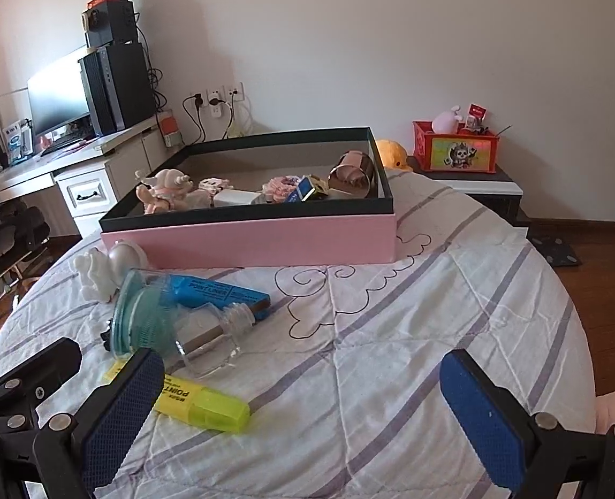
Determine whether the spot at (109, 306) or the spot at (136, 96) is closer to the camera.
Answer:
spot at (109, 306)
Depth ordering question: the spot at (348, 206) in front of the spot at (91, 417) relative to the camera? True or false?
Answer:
False
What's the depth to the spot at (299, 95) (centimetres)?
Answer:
131.3
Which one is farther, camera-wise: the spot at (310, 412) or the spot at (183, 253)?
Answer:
spot at (183, 253)
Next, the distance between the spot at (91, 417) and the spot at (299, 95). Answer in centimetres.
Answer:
143.6
